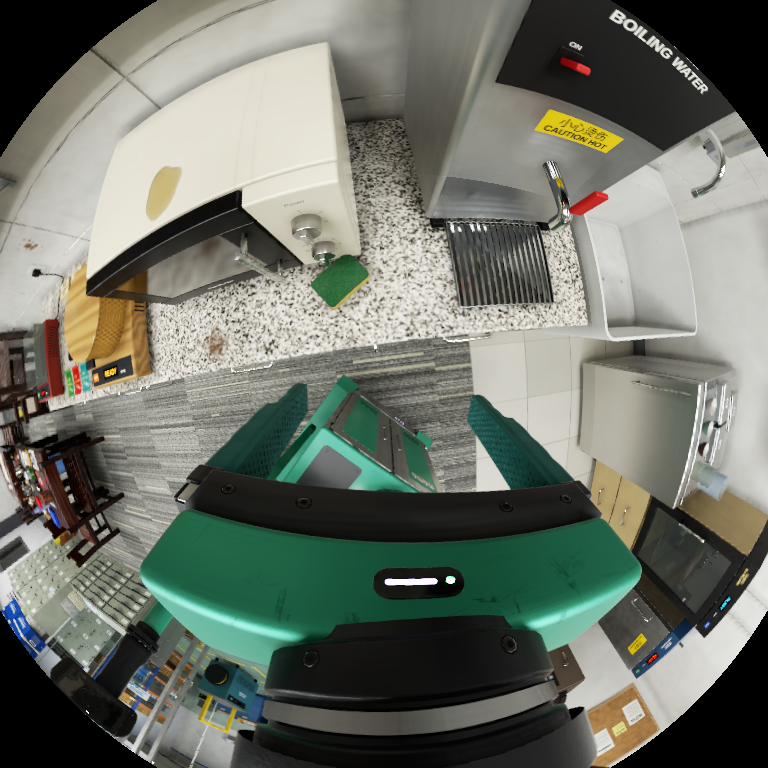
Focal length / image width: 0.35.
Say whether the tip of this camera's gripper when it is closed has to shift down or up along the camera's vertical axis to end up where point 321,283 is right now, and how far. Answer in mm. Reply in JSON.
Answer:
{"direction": "up", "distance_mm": 198}

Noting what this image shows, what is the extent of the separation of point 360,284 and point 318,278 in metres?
0.078

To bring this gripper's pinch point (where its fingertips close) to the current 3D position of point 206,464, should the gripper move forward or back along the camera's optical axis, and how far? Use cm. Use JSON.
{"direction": "back", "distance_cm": 11.8}

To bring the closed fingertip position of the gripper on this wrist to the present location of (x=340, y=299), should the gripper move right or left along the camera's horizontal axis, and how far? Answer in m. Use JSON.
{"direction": "left", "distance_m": 0.082}

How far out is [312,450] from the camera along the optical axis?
1.920ft

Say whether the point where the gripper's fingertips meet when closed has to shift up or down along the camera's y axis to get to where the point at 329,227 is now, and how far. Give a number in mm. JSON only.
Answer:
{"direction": "up", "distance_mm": 232}

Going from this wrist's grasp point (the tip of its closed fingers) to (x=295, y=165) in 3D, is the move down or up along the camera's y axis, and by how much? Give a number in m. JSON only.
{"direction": "up", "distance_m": 0.248}

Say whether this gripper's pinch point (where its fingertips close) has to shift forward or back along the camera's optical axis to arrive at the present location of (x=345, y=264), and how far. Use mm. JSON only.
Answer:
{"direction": "forward", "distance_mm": 244}

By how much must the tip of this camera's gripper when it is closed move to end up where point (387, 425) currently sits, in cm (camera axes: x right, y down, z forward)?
(0.8, 13.6, 76.5)

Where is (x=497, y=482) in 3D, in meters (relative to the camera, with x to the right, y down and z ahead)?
(0.674, 0.585, 1.426)

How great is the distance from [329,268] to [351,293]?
63 millimetres

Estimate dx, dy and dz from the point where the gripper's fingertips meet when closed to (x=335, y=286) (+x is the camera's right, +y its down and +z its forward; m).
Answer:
(-0.092, -0.191, 0.249)

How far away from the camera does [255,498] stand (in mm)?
65

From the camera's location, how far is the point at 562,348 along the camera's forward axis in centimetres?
130.2

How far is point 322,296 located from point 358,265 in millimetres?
86

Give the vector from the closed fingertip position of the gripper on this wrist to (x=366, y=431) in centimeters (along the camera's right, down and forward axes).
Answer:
(-5.4, 11.9, 54.1)

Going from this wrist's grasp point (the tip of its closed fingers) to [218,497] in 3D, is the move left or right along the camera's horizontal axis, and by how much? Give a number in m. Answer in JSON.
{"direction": "left", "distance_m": 0.052}

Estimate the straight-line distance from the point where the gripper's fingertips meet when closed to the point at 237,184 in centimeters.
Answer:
29.2

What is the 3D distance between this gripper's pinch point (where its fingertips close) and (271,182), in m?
0.263

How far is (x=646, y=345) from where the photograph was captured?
1.163 meters
